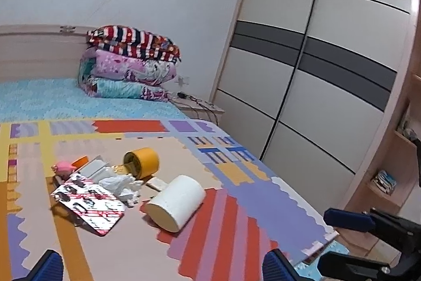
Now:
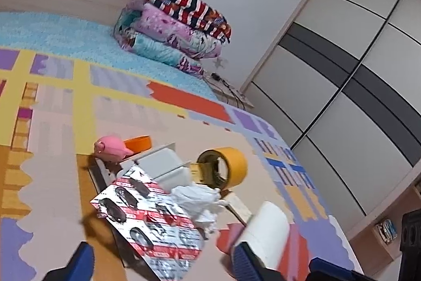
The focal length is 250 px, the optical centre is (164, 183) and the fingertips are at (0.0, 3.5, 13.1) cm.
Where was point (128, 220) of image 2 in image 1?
[71, 200]
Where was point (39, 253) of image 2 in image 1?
[28, 226]
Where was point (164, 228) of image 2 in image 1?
[94, 201]
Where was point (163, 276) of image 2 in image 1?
[97, 227]
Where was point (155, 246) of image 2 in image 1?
[89, 211]
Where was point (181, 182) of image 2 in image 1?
[106, 175]
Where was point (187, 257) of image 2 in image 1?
[112, 215]
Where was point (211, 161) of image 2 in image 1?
[133, 160]
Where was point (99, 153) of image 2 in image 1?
[56, 172]
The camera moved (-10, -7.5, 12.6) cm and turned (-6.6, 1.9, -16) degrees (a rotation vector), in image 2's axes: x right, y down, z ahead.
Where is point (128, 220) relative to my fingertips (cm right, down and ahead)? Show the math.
In image 1: (71, 200)
Lens distortion: small
Without the rotation = (71, 200) rotated by (6.6, -1.9, 16) degrees = (64, 144)
Parallax in y = 144 - 220 = -76 px
Pixels from centre = 144 - 183 = -39 px
Depth = (focal length × move down - pixels from centre × move ahead) / parallax = (250 × (-7.5) - (-39) × 12.6) / (-76) = (-1875 - (-491.4)) / (-76) = -1383.6 / (-76) = 18.2 cm
Right of the camera = (x - centre x) × depth / focal length = (128 - 164) × 18.2 / 250 = -2.6 cm
Down from the camera = (y - centre y) × depth / focal length = (220 - 183) × 18.2 / 250 = 2.7 cm
Offset = (right, down, depth) - fingertips = (-2.6, 2.7, 18.2) - (0.0, 3.5, 13.1) = (-2.6, -0.8, 5.1) cm
If I closed now, would that point be between the fingertips? no
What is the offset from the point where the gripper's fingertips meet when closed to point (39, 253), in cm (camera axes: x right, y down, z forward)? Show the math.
In image 1: (28, 226)
Lens distortion: too large to triangulate
Depth ≈ 14.8 cm
Right of the camera ≈ -8.4 cm
Down from the camera ≈ 4.7 cm
Offset = (right, down, depth) - fingertips = (-8.4, 4.7, 14.8) - (0.0, 3.5, 13.1) = (-8.4, 1.2, 1.7) cm
If I closed now, would that point be between the fingertips? no
